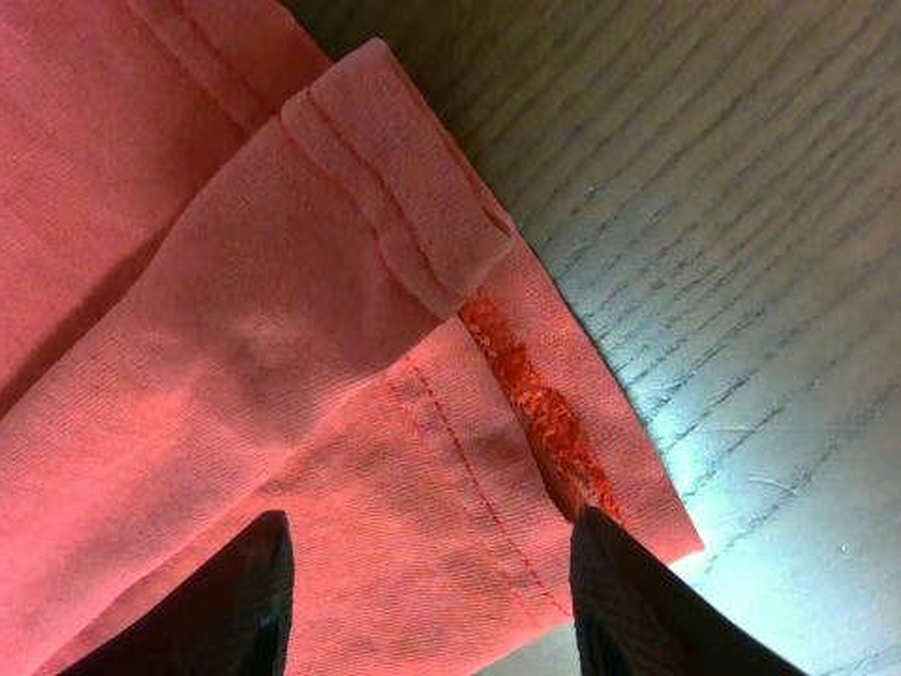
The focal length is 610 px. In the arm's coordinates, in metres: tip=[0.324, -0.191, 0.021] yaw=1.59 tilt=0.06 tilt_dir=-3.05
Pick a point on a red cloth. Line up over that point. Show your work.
Red cloth: pixel (98, 402)
Spot straight below the gripper: (429, 450)
Offset right in the picture ~ -0.063 m
Offset up in the picture ~ 0.013 m
Picture right, in the arm's axes = (cos(yaw), sin(yaw)) = (cos(1.59), sin(1.59)) = (-0.019, 1.000)
Picture up, in the arm's axes = (-sin(yaw), cos(yaw)) = (-1.000, -0.019)
Move = offset right * picture right + offset up * picture up = -0.063 * (-0.019, 1.000) + 0.013 * (-1.000, -0.019) = (-0.012, -0.063) m
Target = tip + move = (0.324, -0.191) + (-0.012, -0.063) = (0.312, -0.254) m
Distance to move = sqrt((-0.012)**2 + (-0.063)**2) = 0.064 m
Lined up already (within 0.02 m)? 0.064 >= 0.02, so no
